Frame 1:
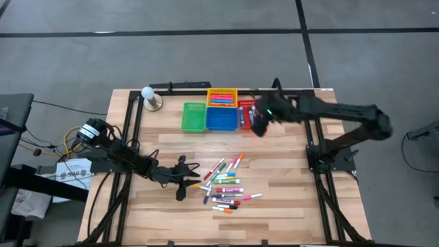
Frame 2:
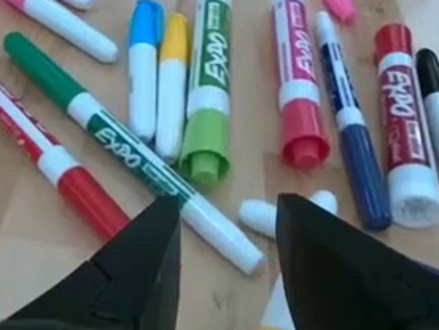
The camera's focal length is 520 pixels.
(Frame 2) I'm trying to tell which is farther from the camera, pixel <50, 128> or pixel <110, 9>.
Pixel <110, 9>.
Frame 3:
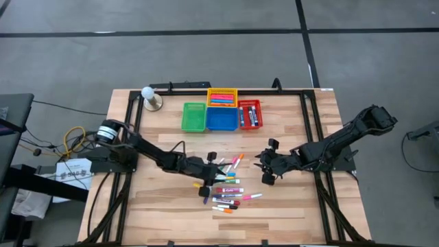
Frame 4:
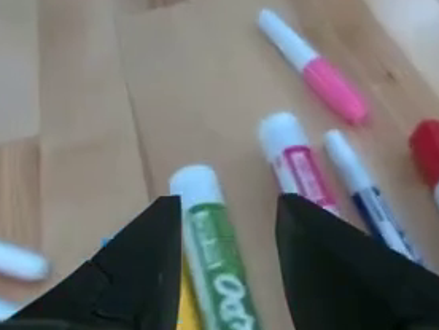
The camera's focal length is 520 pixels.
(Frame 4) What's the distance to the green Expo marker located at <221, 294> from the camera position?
16.1 cm.
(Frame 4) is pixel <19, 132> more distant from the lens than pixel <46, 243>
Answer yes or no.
Yes.
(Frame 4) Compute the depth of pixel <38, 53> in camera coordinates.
26.8 cm.
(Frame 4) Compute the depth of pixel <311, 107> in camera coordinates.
23.1 cm.
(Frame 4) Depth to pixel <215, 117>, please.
23.1 cm.
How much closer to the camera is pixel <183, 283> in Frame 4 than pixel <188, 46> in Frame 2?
5.6 cm.
